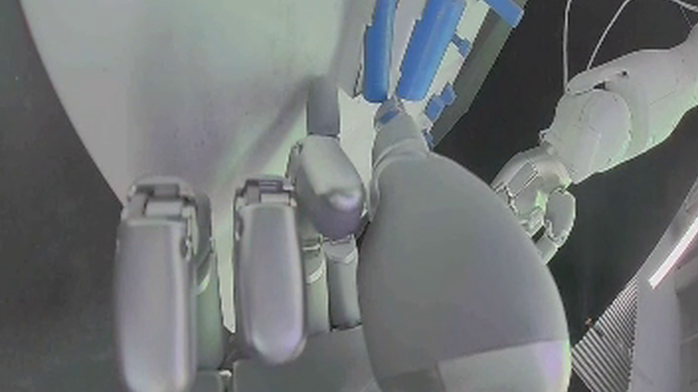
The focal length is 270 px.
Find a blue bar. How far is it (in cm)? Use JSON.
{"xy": [430, 36], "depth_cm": 13.6}
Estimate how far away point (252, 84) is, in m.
0.095
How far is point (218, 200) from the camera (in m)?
0.117
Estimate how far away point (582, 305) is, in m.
0.851
